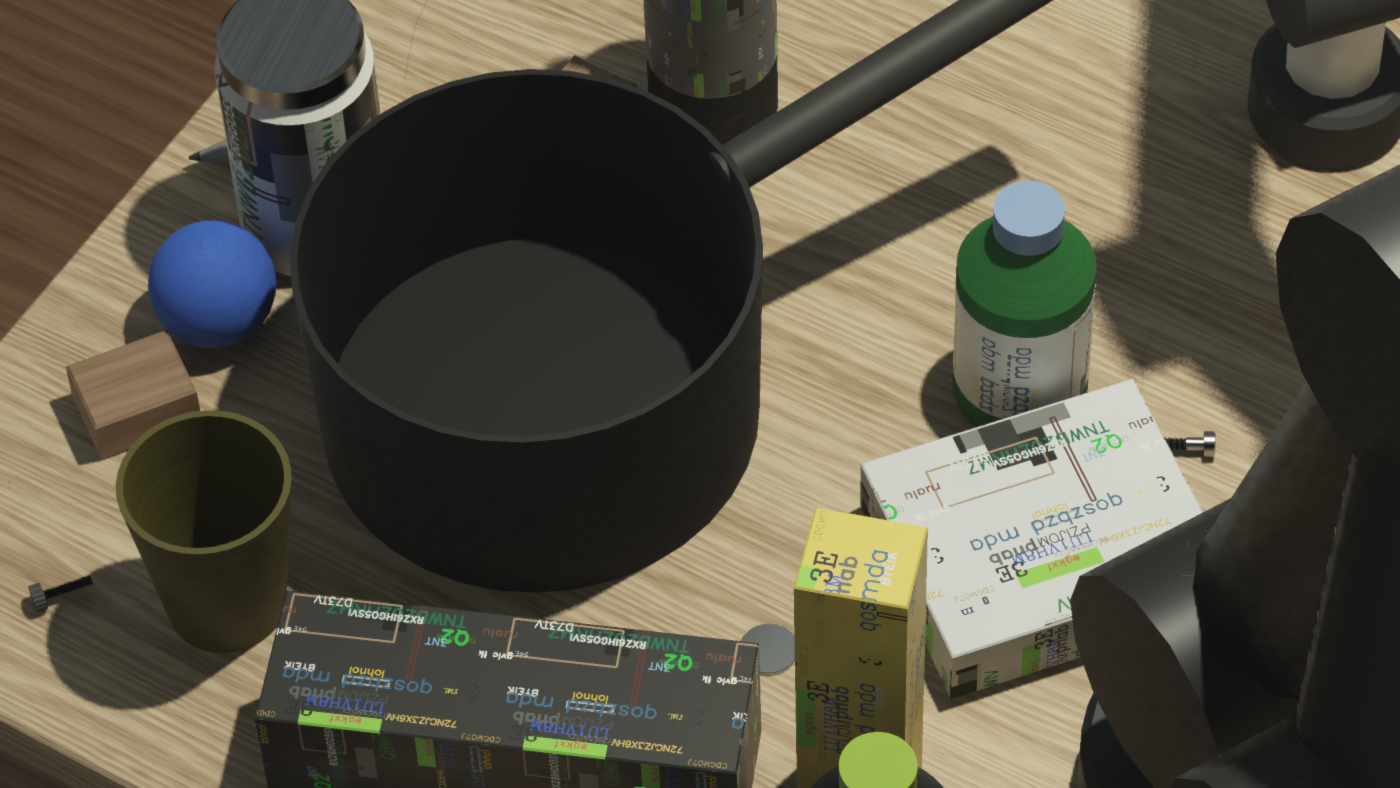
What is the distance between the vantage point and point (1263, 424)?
204.4 centimetres

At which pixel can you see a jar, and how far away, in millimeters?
(289, 104), 2003 millimeters

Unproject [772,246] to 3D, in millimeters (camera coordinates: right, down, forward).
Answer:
(33, -67, 2109)

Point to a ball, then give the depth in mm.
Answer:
[212, 284], 2040 mm

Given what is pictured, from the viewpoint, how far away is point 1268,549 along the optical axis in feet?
5.542

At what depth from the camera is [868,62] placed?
2005mm

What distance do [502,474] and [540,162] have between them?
197 mm

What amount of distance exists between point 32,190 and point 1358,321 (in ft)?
5.568

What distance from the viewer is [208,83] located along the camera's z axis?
10.200 feet

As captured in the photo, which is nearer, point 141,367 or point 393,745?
point 393,745

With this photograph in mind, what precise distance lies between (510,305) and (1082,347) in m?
0.263

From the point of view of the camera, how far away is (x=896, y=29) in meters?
2.184

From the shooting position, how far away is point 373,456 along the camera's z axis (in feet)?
6.427

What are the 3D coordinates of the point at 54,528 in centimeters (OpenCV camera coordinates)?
(-28.1, 5.9, 202.7)

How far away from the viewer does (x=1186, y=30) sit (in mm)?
2179

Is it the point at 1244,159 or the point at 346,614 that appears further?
the point at 1244,159

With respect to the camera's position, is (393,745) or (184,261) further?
(184,261)

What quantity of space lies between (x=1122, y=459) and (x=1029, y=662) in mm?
100

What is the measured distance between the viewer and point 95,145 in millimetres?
3080
